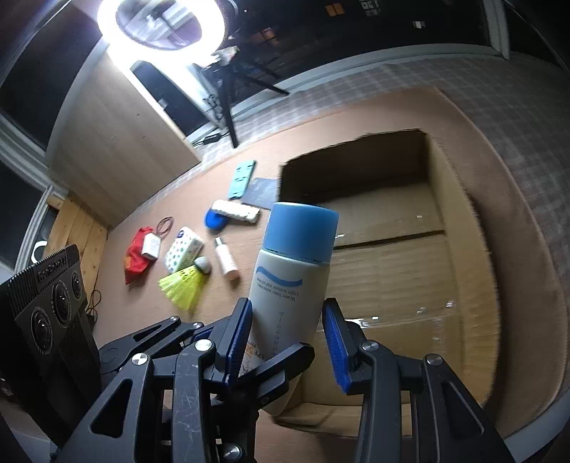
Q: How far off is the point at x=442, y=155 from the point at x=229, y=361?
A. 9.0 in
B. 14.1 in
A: A
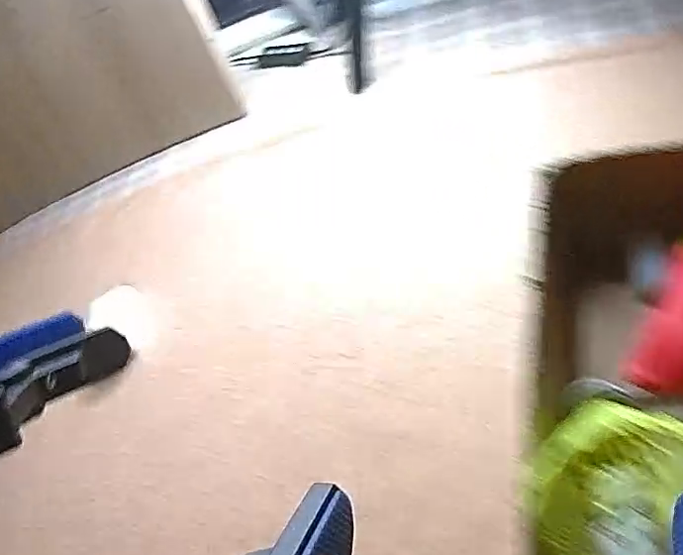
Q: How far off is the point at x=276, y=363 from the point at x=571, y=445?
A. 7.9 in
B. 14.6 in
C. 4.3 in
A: A
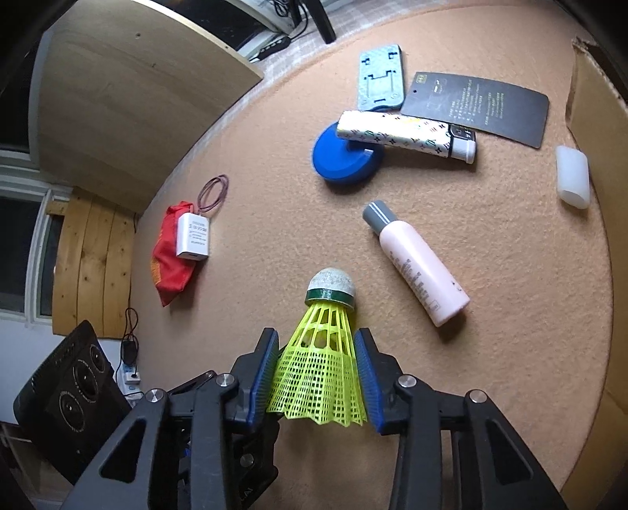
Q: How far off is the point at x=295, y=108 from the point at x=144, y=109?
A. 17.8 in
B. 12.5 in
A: B
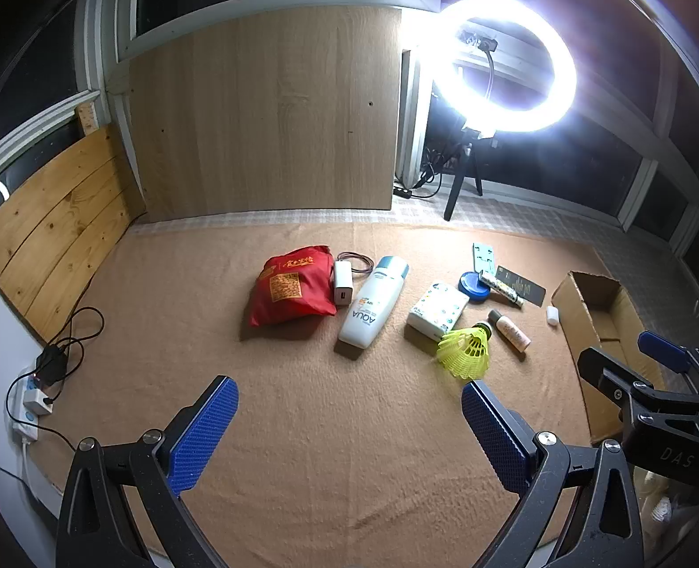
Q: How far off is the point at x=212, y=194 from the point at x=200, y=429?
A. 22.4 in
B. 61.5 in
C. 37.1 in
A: A
